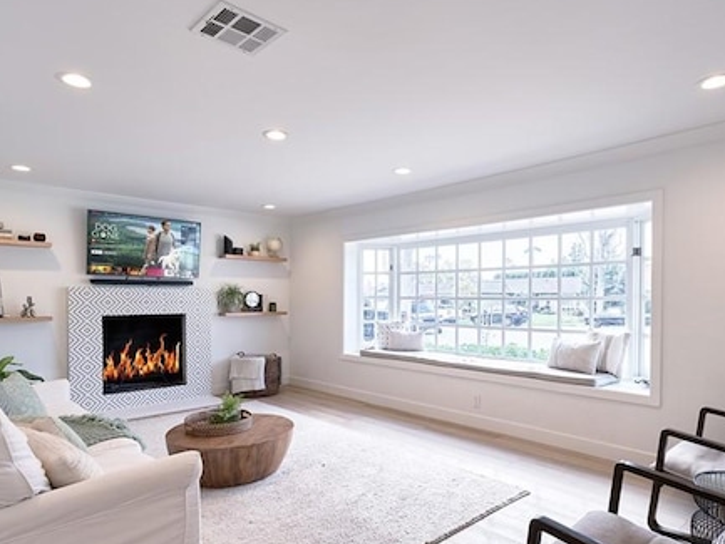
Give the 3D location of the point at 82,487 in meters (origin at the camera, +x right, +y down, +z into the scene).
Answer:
(-1.03, 0.81, 1.69)

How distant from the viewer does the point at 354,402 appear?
5312 millimetres

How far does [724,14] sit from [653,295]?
78.5 inches

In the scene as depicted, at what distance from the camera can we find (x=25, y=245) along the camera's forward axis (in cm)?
450

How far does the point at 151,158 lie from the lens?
376cm

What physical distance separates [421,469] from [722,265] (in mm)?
2457

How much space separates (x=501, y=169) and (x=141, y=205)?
3967 millimetres

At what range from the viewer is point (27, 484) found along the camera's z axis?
62.8 inches

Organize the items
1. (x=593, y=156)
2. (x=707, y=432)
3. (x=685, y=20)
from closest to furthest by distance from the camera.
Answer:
(x=685, y=20) → (x=707, y=432) → (x=593, y=156)

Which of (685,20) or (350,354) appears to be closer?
(685,20)

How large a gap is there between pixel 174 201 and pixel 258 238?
3.94 feet

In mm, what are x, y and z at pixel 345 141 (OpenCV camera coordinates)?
(-106, -903, 3283)

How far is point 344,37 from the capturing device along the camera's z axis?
78.4 inches

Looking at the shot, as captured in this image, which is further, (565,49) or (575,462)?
(575,462)

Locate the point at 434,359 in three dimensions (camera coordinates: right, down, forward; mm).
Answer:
(769, 931, 4698)

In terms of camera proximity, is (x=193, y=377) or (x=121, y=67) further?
(x=193, y=377)

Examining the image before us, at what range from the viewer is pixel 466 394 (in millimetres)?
4312

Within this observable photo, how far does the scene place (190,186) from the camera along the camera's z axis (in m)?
4.71

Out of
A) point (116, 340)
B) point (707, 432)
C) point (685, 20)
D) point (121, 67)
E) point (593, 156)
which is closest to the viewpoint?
point (685, 20)

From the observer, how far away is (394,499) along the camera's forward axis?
8.87 feet

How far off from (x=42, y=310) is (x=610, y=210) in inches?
213

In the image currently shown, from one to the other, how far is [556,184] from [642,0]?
222 cm

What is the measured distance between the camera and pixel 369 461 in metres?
3.32
